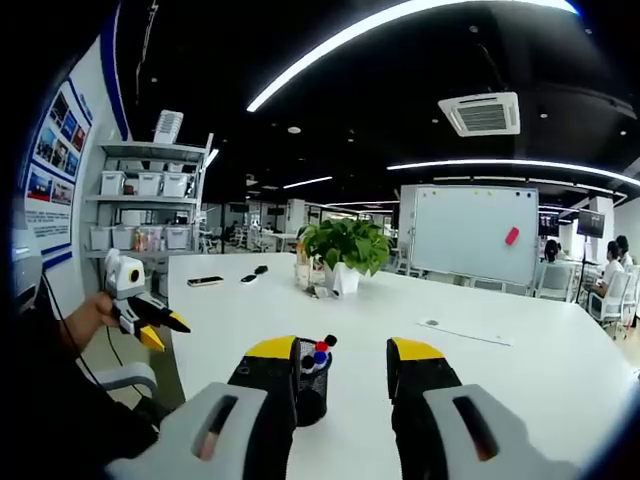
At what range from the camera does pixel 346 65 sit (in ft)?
5.460

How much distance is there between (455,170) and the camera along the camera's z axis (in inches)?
161.65

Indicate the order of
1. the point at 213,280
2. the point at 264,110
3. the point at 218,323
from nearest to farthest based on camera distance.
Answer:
the point at 218,323
the point at 213,280
the point at 264,110

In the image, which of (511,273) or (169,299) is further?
(511,273)

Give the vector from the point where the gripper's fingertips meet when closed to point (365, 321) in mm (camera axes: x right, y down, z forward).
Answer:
(74, 163, 436)

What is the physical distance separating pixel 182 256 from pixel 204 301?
3.394 feet

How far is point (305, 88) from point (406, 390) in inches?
115.19

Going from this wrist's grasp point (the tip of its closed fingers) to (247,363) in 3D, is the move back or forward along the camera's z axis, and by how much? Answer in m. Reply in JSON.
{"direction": "back", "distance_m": 0.056}

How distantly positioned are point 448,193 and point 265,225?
17.449 feet

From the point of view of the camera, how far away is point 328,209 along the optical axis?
18.560 ft

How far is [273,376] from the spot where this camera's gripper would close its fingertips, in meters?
0.072

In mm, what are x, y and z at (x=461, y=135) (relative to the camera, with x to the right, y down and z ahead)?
(1744, -1505, 2251)

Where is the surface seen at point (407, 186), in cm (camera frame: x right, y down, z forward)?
(188.0, -150.5, 514.3)

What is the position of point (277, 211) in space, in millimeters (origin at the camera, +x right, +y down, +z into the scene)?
(-1645, -928, 5795)

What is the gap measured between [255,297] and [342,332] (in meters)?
0.358

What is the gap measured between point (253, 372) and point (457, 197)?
4.806 ft

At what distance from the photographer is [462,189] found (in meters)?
1.181

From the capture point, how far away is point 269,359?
0.076m

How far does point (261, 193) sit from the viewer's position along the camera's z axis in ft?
18.872

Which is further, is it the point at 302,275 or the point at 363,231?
the point at 302,275

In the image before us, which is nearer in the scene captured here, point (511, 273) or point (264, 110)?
point (511, 273)

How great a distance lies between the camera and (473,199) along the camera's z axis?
44.38 inches

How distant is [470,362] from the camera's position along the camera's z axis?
1.057ft

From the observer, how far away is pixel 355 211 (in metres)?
5.440

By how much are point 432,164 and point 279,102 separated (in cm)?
318.6

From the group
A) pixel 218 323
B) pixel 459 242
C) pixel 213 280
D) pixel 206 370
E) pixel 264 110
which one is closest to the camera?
pixel 206 370

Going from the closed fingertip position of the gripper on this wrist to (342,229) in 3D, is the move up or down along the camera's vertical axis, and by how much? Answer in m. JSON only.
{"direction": "up", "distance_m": 0.109}
